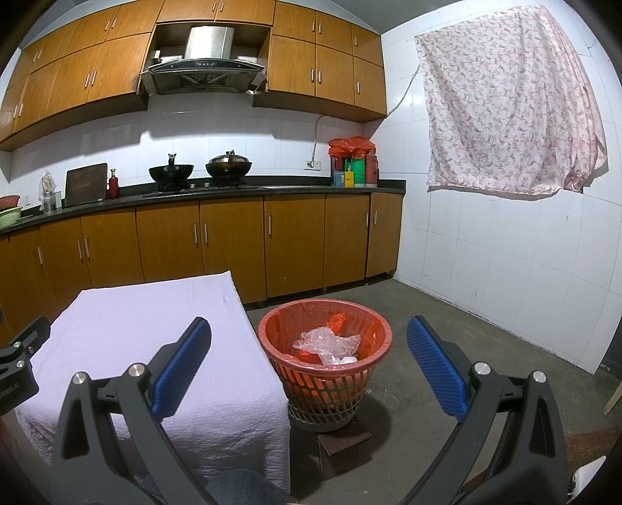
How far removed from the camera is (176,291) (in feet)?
2.008

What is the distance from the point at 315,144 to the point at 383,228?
96.8cm

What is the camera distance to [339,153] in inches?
76.98

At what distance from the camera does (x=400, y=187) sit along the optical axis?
186.0cm

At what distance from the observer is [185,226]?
1190 mm

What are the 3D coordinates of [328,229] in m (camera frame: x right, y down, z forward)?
(0.125, -0.161, 1.605)

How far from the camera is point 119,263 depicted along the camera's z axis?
1041 mm

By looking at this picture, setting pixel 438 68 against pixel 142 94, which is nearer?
pixel 142 94

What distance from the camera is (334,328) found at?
577 mm

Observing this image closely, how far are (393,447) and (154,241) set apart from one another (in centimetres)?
145.5

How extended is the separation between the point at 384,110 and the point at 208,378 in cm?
226.4

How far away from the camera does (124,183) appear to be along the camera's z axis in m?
1.360

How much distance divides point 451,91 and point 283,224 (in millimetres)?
1551

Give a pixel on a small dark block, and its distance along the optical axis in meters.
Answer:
[342, 443], 0.436 meters

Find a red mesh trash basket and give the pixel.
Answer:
[325,375]

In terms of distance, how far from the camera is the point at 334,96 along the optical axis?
1.574 m

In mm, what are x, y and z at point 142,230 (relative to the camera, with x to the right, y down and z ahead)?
(-920, -127, 1074)

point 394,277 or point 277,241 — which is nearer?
point 277,241

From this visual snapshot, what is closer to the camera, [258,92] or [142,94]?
[142,94]
